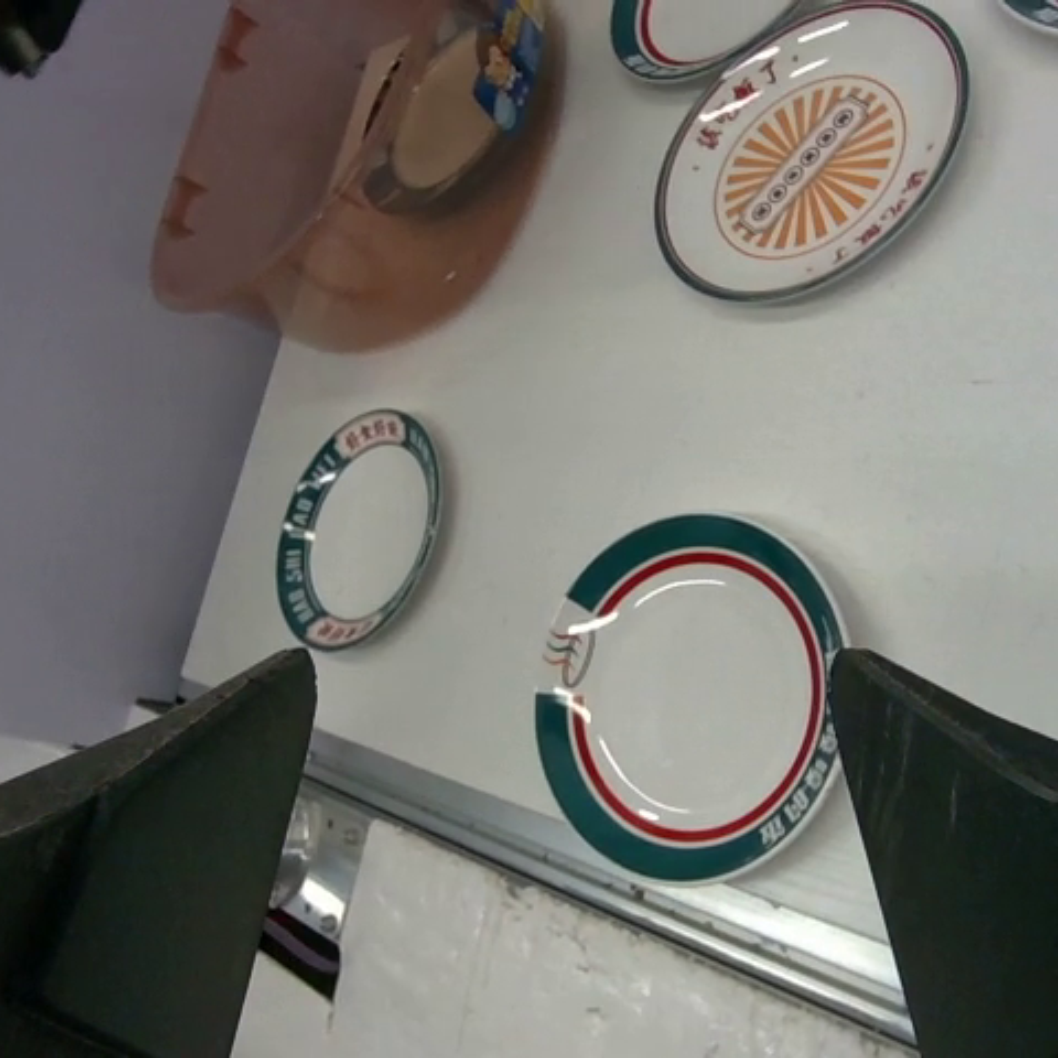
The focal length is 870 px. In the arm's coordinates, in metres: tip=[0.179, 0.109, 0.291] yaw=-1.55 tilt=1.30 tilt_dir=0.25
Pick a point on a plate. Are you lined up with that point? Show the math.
Plate: at (684, 728)
Spot straight below the gripper: (1009, 790)
Gap right in the picture ≈ -0.160 m
Gap up in the picture ≈ 0.043 m
Picture right, in the arm's axes = (cos(yaw), sin(yaw)) = (cos(-1.55), sin(-1.55)) = (0.021, -1.000)
Picture up, in the arm's axes = (-sin(yaw), cos(yaw)) = (1.000, 0.021)
Move = gap right × picture right + gap up × picture up = -0.160 × (0.021, -1.000) + 0.043 × (1.000, 0.021) = (0.040, 0.161) m
Target = tip + move = (0.179, 0.109) + (0.040, 0.161) = (0.219, 0.270) m
Length of the move = √(0.040² + 0.161²) = 0.166 m
Lined up (within 0.02 m)? 0.166 ≥ 0.02, so no
